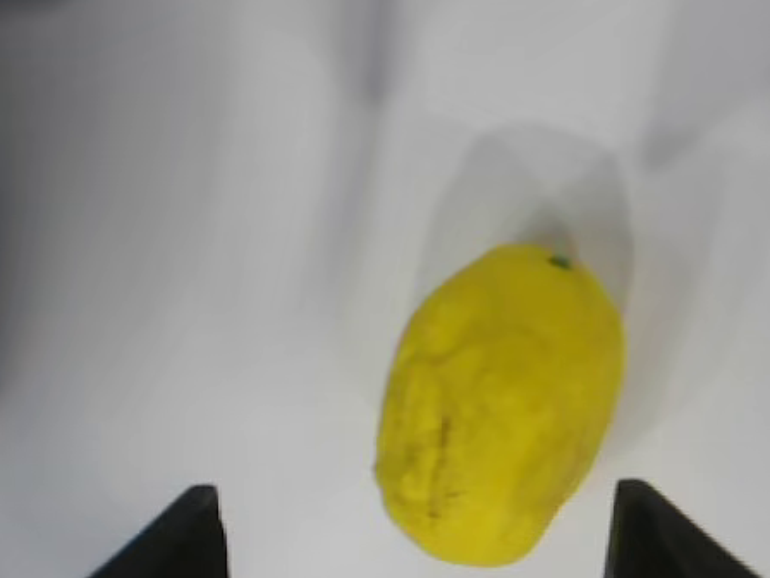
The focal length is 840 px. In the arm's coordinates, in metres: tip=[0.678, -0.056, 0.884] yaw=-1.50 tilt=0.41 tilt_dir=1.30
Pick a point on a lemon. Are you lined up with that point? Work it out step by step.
Lemon: pixel (501, 405)
Where the gripper would land: (495, 430)
Gap right in the picture ≈ 0.000 m
Gap up in the picture ≈ 0.005 m
Picture right, in the arm's axes = (cos(yaw), sin(yaw)) = (cos(-1.50), sin(-1.50)) = (0.071, -0.997)
Picture up, in the arm's axes = (-sin(yaw), cos(yaw)) = (0.997, 0.071)
Move = gap right × picture right + gap up × picture up = 0.000 × (0.071, -0.997) + 0.005 × (0.997, 0.071) = (0.005, 0.000) m
Target = tip + move = (0.678, -0.056) + (0.005, 0.000) = (0.683, -0.056) m
Length of the move = √(0.005² + 0.000²) = 0.005 m
Lined up (within 0.02 m)? 0.005 < 0.02, so yes
